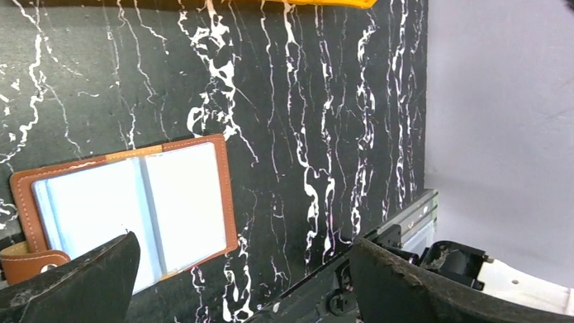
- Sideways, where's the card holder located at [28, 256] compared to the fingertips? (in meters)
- 0.117 m to the left.
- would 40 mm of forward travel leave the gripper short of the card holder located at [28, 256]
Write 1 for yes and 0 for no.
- 0
